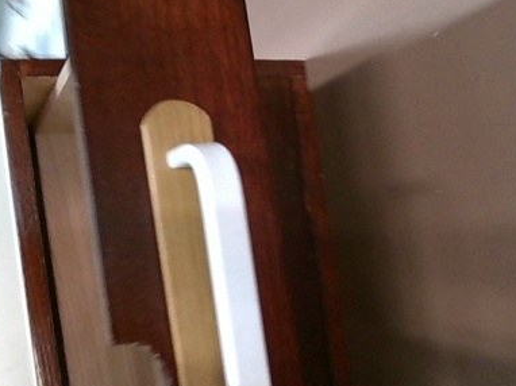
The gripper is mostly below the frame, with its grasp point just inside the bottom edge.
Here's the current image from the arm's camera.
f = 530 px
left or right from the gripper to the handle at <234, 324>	right
